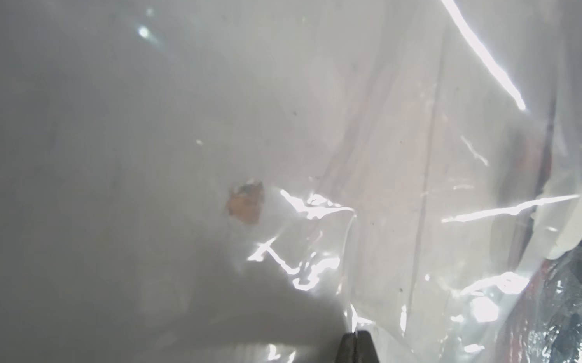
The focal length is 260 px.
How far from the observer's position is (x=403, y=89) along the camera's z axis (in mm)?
87

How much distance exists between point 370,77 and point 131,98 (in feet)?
0.21

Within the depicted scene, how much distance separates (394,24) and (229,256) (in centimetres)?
8.7

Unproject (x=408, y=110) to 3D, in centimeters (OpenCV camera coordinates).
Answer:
(4.3, -2.4, 8.9)

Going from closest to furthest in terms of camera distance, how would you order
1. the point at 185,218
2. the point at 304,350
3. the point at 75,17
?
the point at 75,17
the point at 185,218
the point at 304,350

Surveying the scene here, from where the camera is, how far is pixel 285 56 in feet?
0.23

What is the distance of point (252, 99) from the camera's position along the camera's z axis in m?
0.07

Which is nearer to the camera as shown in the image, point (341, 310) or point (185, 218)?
point (185, 218)

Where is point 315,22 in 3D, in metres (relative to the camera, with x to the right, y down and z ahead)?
(0.007, -0.041, 0.070)

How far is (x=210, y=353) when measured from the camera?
0.09 m

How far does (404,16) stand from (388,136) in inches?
1.49

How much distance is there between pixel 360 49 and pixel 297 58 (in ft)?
0.07

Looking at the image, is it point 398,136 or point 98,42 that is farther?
point 398,136

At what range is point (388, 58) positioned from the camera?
82 millimetres

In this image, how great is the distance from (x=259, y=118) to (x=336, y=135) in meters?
0.02

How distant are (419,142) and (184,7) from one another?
0.275 ft

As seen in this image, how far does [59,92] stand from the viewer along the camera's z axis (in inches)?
2.22

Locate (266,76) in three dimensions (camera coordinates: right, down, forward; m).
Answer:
(-0.006, -0.026, 0.068)

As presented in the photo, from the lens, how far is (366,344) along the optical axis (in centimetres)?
8.0

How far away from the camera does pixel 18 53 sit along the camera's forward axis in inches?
2.08

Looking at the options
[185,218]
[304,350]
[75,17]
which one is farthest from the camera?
[304,350]

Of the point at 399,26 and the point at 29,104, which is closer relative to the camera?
the point at 29,104

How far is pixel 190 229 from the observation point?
7.5 cm
